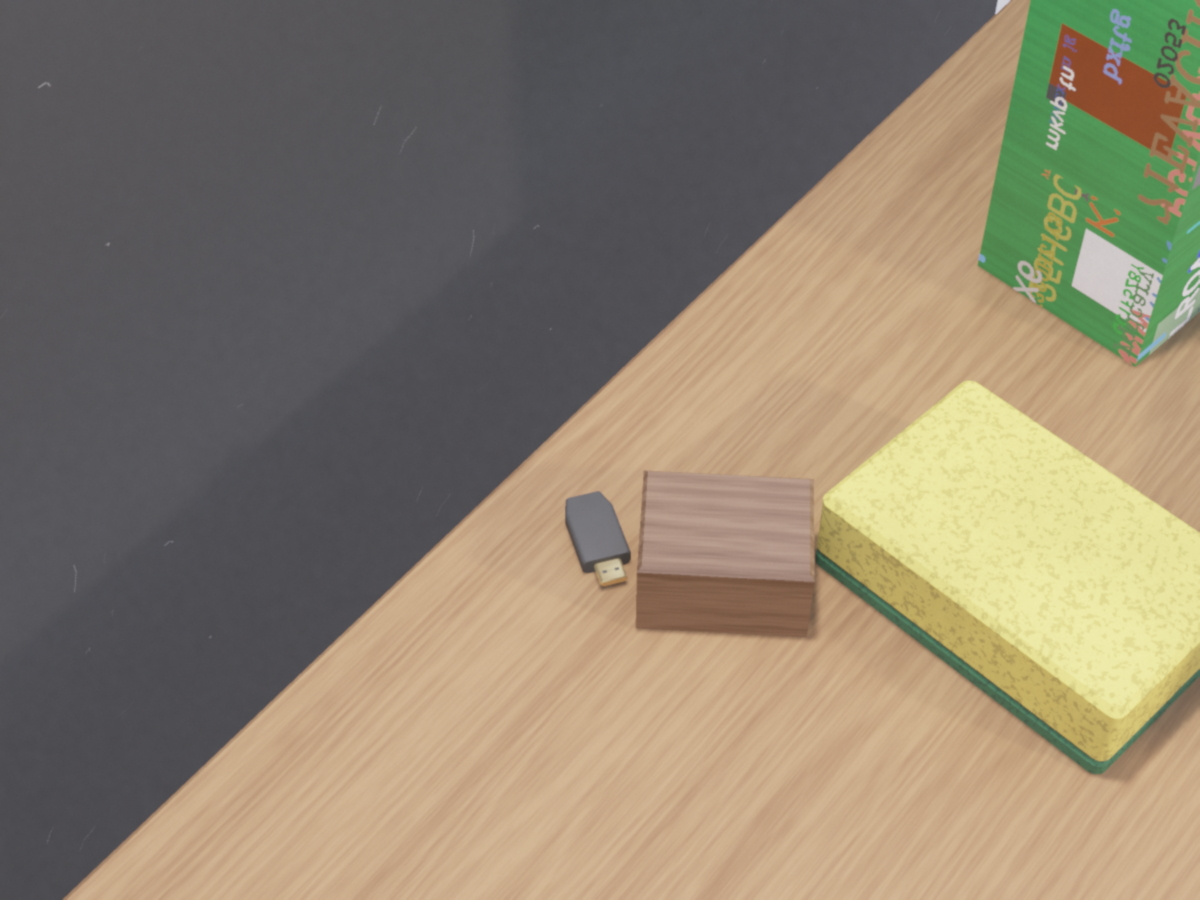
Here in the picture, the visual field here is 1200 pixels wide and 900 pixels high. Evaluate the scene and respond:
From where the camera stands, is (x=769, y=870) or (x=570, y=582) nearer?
(x=769, y=870)

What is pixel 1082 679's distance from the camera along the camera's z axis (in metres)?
0.519

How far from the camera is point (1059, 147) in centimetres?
60.4

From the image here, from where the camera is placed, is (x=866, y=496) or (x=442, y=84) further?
(x=442, y=84)

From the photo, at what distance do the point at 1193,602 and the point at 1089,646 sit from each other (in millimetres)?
33

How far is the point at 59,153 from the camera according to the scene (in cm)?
53.8

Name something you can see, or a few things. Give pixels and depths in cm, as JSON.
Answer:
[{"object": "plug", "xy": [597, 537], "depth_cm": 58.1}, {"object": "sponge", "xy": [1023, 571], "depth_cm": 54.2}]

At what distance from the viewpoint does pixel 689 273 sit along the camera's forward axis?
2.974 feet

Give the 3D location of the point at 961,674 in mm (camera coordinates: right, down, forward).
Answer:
(101, 63, 556)

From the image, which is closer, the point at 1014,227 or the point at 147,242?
the point at 147,242

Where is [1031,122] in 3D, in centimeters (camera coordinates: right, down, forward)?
(13.2, -10.0, 60.7)

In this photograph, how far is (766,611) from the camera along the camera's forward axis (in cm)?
55.6

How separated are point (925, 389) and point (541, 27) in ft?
0.641

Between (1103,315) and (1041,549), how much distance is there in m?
0.115

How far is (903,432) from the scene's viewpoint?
1.890ft

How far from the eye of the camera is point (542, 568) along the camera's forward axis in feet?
1.908

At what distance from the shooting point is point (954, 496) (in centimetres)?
55.9

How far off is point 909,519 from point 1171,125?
0.446ft
